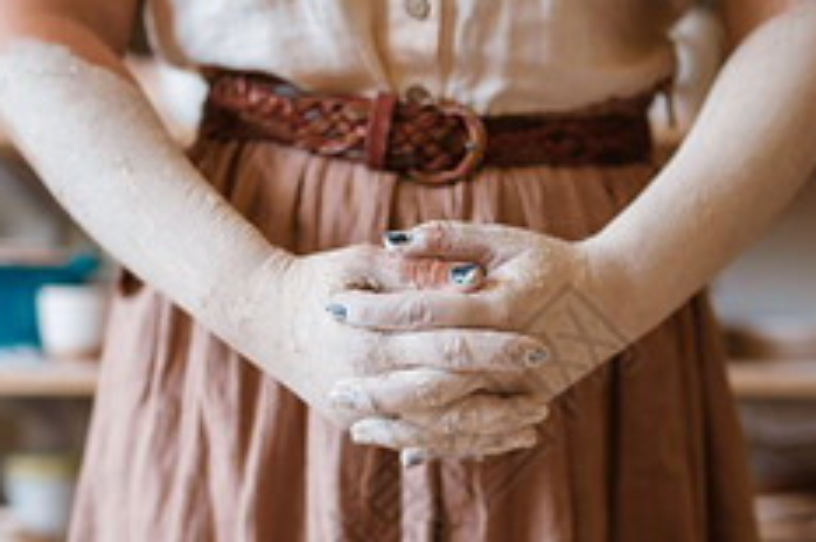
Range to the surface at [222, 456]? No need to be exact. Write numbers in words.
Ninety-five centimetres
Say whether the brown skirt is located less than 54 centimetres from the camera that shot this.
No
Determine whether the surface at [316, 288] is located at a distance greater than 30 centimetres from the camera.
Yes
How far away does the surface at [457, 491] sit from the point where this was shot? No need to be exact. Write numbers in words.
Ninety-four centimetres
How far back from the lens is the surface at [408, 176]? No need to be exact. Write numbers in words.
Ninety-five centimetres
